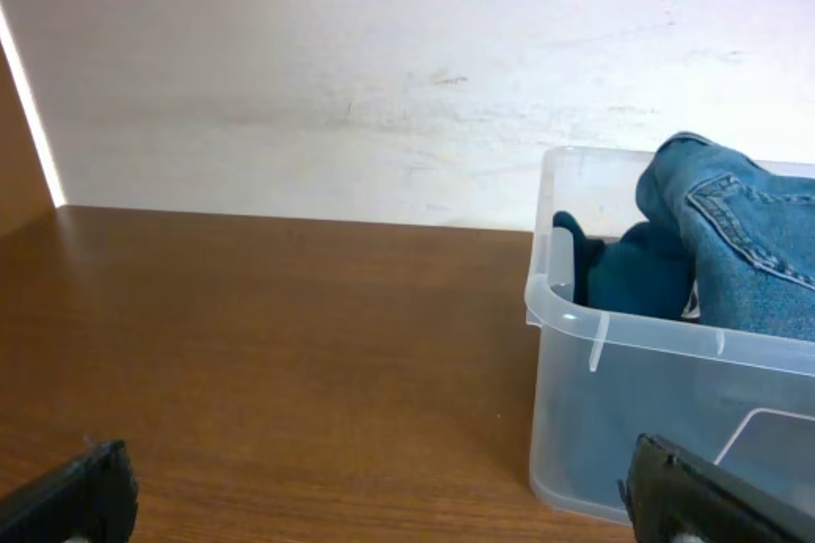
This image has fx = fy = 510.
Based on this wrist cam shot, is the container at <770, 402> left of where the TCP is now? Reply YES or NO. NO
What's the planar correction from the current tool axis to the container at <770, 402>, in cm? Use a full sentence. The in-plane displacement from the gripper axis to the container at <770, 402> amounts to 15.4 cm to the right and 5.9 cm down.
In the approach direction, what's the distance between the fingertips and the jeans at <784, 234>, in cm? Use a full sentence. The forward offset of the jeans at <784, 234> from the gripper's fingertips along the gripper's pointing direction is 18.7 cm.
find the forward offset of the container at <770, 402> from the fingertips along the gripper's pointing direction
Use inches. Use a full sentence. Counting only the direction the gripper points, the container at <770, 402> is ahead of the jaw tips by 3.6 in.
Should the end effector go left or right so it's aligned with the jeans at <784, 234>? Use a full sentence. In this image, the jeans at <784, 234> sits on the gripper's right.
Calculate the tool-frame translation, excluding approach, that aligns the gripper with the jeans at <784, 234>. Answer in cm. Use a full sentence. The in-plane displacement from the gripper axis to the jeans at <784, 234> amounts to 21.5 cm to the right and 2.4 cm down.
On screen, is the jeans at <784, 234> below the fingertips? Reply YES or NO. NO.
